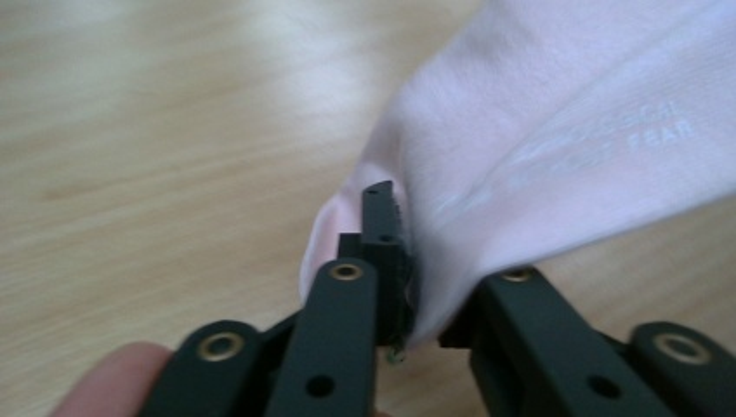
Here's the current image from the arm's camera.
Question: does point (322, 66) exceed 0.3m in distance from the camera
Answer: Nope

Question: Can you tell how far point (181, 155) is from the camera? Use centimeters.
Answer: Approximately 17.8cm

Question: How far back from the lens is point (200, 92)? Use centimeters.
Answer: Approximately 20.6cm

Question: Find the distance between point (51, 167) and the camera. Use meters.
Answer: Approximately 0.176m

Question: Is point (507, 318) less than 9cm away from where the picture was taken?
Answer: Yep

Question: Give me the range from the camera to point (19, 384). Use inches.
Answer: Approximately 4.7in

